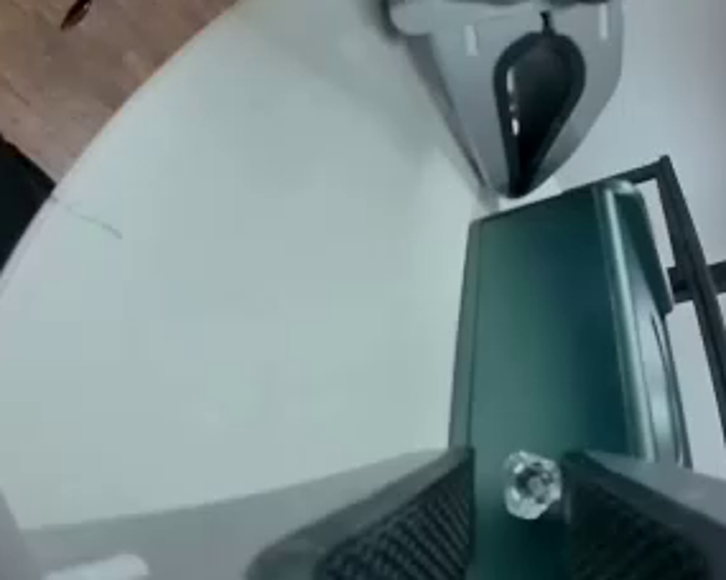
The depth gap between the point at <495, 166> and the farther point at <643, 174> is 890mm.
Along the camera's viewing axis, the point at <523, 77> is 172mm out.
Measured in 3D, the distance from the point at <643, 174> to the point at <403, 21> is 1377mm.
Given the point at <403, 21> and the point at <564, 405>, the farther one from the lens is the point at <403, 21>.
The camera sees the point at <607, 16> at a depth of 123mm.
